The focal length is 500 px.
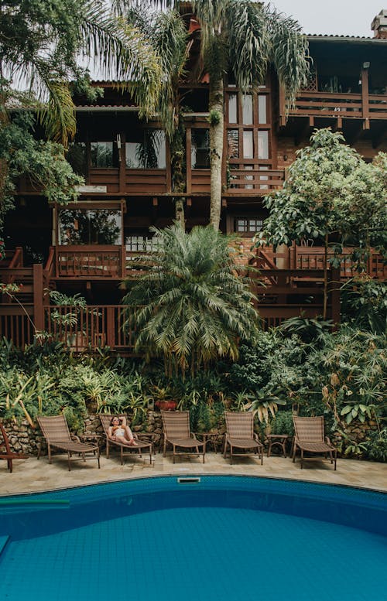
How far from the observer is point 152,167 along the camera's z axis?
59.7 feet

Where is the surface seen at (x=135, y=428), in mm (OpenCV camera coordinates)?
(-1251, 2752, 10602)

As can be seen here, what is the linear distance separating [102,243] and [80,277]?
2.60m

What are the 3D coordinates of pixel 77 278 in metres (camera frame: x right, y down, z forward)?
(-3.53, -0.66, 15.11)

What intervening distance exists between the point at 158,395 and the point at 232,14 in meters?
10.7

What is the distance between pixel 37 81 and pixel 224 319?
650 centimetres

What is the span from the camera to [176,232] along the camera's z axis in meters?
11.5

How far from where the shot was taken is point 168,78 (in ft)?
45.7

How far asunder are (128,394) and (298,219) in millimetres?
6071

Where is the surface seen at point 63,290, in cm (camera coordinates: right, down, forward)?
(-434, -34, 1658)

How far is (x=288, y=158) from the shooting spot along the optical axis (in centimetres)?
1900

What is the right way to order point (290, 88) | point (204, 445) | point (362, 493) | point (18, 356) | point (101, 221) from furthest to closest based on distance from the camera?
1. point (101, 221)
2. point (290, 88)
3. point (18, 356)
4. point (204, 445)
5. point (362, 493)

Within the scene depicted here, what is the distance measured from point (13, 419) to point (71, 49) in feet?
25.0

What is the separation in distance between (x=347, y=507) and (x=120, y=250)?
10.6m

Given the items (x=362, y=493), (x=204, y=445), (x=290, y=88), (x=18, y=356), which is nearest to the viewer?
(x=362, y=493)

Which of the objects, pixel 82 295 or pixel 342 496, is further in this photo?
pixel 82 295

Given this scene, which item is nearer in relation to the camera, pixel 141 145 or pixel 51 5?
pixel 51 5

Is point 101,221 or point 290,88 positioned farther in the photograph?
point 101,221

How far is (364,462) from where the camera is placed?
991 centimetres

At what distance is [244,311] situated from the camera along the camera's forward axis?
11.3 meters

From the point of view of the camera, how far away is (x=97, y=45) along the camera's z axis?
10305mm

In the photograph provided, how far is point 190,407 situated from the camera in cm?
1093

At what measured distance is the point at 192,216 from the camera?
62.7 feet
